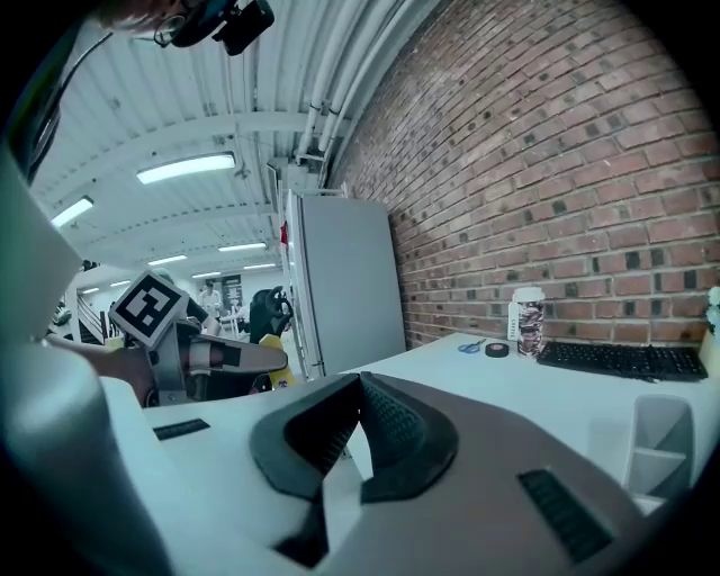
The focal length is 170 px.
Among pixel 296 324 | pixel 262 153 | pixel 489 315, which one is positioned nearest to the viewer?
pixel 489 315

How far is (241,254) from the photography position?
314.6cm

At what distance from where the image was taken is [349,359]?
785 millimetres

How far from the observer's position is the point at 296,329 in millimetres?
1167

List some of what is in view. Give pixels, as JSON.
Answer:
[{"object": "box", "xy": [666, 449]}]

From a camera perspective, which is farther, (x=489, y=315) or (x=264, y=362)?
(x=489, y=315)

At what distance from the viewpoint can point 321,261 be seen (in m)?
0.760

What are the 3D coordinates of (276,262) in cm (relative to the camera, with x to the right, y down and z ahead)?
(-179.6, -54.8, 336.6)

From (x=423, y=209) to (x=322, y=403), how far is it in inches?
34.72

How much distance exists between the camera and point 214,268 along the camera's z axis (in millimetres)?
2981

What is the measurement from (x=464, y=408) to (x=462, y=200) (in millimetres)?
731

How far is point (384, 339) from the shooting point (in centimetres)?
87.0

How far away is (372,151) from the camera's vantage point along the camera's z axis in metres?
1.059

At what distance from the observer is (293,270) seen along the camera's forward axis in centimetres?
80.7

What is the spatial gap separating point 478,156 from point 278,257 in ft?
12.047

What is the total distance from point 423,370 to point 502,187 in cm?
63.4

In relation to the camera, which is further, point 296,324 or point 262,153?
point 262,153

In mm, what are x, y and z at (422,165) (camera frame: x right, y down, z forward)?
(302, -604, 704)
